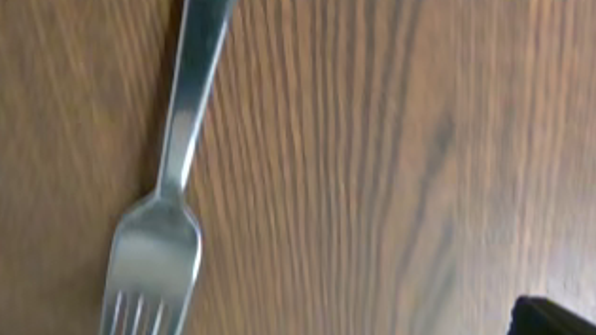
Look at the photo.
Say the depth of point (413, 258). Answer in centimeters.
19.5 cm.
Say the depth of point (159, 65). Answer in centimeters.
15.6 cm.
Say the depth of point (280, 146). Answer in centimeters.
17.1 cm.
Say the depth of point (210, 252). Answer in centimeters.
18.7 cm.
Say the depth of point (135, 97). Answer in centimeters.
15.9 cm.
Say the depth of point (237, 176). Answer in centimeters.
17.5 cm.
